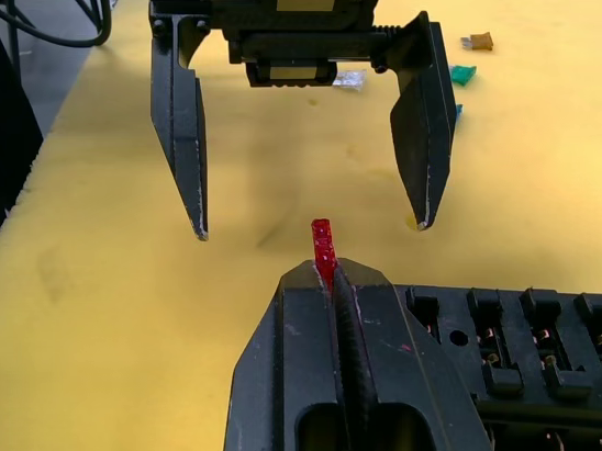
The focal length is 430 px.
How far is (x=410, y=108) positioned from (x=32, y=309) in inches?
6.58

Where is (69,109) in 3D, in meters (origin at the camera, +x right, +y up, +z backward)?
(-0.145, 0.073, -0.261)

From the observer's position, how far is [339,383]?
0.200ft

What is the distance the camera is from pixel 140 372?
0.145 meters

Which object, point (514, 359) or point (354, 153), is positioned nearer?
point (514, 359)

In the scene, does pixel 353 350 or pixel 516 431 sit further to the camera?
pixel 516 431

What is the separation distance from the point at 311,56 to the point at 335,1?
0.024 metres

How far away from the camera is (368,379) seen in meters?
0.061

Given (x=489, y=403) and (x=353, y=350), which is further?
(x=489, y=403)

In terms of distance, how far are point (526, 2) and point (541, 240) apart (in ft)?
0.868

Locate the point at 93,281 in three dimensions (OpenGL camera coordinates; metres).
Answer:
(-0.086, -0.023, -0.172)

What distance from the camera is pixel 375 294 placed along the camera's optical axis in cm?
7.6

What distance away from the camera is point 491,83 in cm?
27.2

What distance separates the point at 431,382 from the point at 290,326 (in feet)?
0.074

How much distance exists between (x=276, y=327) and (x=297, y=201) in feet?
0.426

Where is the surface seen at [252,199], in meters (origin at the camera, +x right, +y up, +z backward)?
(-0.023, 0.012, -0.199)

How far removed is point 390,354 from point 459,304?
8.1 cm

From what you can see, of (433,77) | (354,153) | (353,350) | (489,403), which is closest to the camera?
(353,350)

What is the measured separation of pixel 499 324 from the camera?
0.133m

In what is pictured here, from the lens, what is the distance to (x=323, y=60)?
17.3 cm

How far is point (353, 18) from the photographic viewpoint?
0.157 m

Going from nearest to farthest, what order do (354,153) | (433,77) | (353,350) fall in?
(353,350), (433,77), (354,153)

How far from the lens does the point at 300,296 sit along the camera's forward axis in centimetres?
7.5
